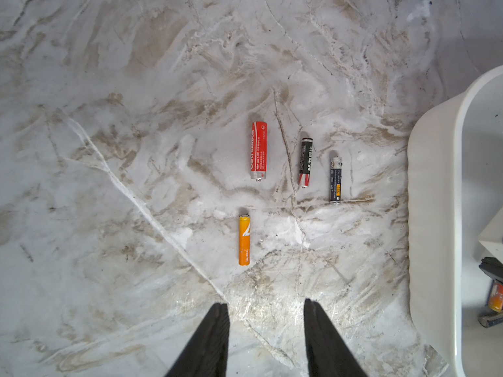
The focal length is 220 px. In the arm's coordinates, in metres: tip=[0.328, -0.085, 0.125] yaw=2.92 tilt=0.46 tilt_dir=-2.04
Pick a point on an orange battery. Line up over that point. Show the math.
Orange battery: at (243, 220)
Spot straight below the gripper: (252, 242)
Gap right in the picture ≈ -0.008 m
Gap up in the picture ≈ 0.021 m
Picture right, in the arm's axes = (cos(yaw), sin(yaw)) = (cos(2.92), sin(2.92)) = (-0.976, 0.220)
Picture up, in the arm's axes = (-sin(yaw), cos(yaw)) = (-0.220, -0.976)
Move = gap right × picture right + gap up × picture up = -0.008 × (-0.976, 0.220) + 0.021 × (-0.220, -0.976) = (0.003, -0.022) m
Target = tip + move = (0.328, -0.085) + (0.003, -0.022) = (0.331, -0.107) m
Length of the move = √(0.003² + (-0.022)²) = 0.022 m
Lined up already (within 0.02 m)? 0.022 ≥ 0.02, so no
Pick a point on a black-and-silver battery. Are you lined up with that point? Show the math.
Black-and-silver battery: at (335, 165)
Spot straight below the gripper: (252, 242)
Gap right in the picture ≈ 0.078 m
Gap up in the picture ≈ 0.068 m
Picture right, in the arm's axes = (cos(yaw), sin(yaw)) = (cos(2.92), sin(2.92)) = (-0.976, 0.220)
Picture up, in the arm's axes = (-sin(yaw), cos(yaw)) = (-0.220, -0.976)
Move = gap right × picture right + gap up × picture up = 0.078 × (-0.976, 0.220) + 0.068 × (-0.220, -0.976) = (-0.091, -0.049) m
Target = tip + move = (0.328, -0.085) + (-0.091, -0.049) = (0.237, -0.134) m
Length of the move = √((-0.091)² + (-0.049)²) = 0.103 m
Lined up (within 0.02 m)? 0.103 ≥ 0.02, so no
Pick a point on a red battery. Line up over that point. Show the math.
Red battery: at (259, 128)
Spot straight below the gripper: (252, 242)
Gap right in the picture ≈ 0.006 m
Gap up in the picture ≈ 0.098 m
Picture right, in the arm's axes = (cos(yaw), sin(yaw)) = (cos(2.92), sin(2.92)) = (-0.976, 0.220)
Picture up, in the arm's axes = (-sin(yaw), cos(yaw)) = (-0.220, -0.976)
Move = gap right × picture right + gap up × picture up = 0.006 × (-0.976, 0.220) + 0.098 × (-0.220, -0.976) = (-0.027, -0.094) m
Target = tip + move = (0.328, -0.085) + (-0.027, -0.094) = (0.301, -0.179) m
Length of the move = √((-0.027)² + (-0.094)²) = 0.098 m
Lined up already (within 0.02 m)? 0.098 ≥ 0.02, so no
